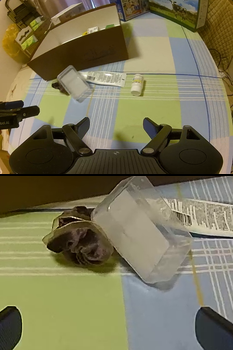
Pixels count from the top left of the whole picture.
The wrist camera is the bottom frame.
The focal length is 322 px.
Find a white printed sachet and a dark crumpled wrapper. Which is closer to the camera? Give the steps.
White printed sachet: pixel (216, 215), depth ≈ 32.7 cm
Dark crumpled wrapper: pixel (82, 243), depth ≈ 25.8 cm
Compare the depths: 25.8 < 32.7
Closer to the camera: dark crumpled wrapper
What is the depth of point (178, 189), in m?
0.349
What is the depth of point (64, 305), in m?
0.271
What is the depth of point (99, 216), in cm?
26.0
